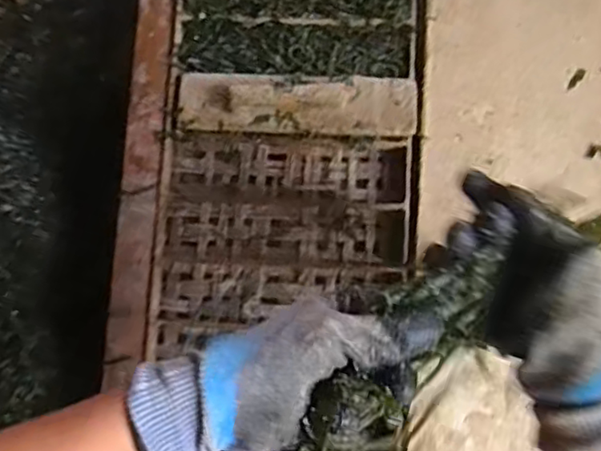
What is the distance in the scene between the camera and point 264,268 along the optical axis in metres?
0.598

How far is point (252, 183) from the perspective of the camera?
61.6cm

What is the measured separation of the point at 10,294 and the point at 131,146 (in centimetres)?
19.7

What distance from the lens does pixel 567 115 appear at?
60.3 centimetres

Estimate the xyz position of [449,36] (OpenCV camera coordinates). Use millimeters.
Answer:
(140, -176, 611)

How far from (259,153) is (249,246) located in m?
0.092

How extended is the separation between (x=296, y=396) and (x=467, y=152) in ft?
1.115

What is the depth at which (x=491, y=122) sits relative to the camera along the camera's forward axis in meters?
0.597

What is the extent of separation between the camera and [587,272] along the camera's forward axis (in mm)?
359

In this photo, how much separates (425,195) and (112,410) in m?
0.350

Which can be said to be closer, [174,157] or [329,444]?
[329,444]

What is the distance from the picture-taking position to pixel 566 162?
23.31 inches

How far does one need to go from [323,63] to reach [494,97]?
164mm

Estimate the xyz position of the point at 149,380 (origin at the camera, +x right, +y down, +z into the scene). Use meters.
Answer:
(-0.079, 0.082, 0.327)

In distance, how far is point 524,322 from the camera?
1.192 feet

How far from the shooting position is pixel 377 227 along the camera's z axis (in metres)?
0.607

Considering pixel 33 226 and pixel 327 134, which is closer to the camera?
pixel 327 134

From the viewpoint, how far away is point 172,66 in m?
0.624

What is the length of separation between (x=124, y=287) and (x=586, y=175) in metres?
0.435

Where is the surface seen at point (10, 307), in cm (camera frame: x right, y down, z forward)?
(-29.1, 8.3, 62.8)

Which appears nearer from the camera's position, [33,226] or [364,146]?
[364,146]
